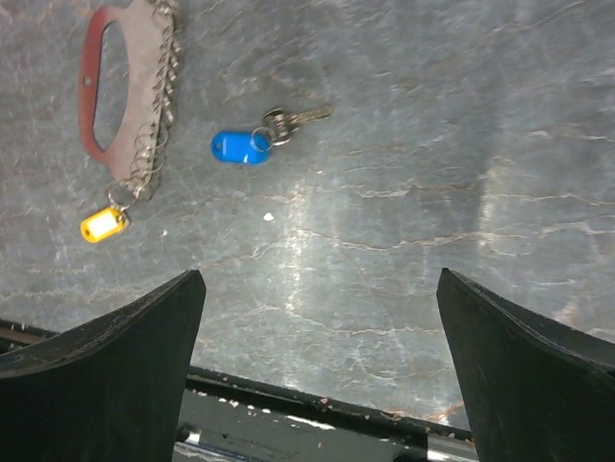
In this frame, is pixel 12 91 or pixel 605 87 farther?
pixel 12 91

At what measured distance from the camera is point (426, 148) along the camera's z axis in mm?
276

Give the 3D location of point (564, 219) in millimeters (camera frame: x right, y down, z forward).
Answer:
(167, -7, 260)

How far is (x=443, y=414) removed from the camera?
0.319 metres

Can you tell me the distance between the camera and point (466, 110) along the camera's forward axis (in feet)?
0.862

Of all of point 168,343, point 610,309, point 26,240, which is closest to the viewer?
point 168,343

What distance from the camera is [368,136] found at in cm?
28.6

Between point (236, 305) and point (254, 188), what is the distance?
103 mm

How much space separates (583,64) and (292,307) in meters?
0.259

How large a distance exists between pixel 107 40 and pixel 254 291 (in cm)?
23.1

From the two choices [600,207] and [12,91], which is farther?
[12,91]

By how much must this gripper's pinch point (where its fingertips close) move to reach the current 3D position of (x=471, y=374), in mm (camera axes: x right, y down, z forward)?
(42, 23, -34)

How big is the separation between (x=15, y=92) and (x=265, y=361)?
1.058 feet

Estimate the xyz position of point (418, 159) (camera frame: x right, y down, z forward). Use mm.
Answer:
(76, -49, 279)

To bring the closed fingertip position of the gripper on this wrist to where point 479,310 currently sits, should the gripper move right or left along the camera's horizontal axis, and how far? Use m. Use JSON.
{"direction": "right", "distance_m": 0.041}

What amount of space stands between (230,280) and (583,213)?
264mm

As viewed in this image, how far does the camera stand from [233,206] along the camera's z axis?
33.3 cm

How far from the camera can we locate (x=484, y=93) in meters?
0.257

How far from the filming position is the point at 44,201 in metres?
0.394

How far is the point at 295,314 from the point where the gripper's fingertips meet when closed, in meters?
0.196

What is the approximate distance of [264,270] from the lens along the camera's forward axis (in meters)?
0.338

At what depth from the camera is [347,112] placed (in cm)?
28.7

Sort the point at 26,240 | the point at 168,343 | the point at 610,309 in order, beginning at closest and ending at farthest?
the point at 168,343, the point at 610,309, the point at 26,240

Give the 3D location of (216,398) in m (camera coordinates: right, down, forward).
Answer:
(-0.084, 0.155, 0.386)

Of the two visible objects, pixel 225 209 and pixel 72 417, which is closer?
pixel 72 417

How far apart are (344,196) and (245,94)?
4.13 inches

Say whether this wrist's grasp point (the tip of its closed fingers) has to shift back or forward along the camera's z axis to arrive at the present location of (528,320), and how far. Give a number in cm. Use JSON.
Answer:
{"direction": "back", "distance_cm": 5.5}
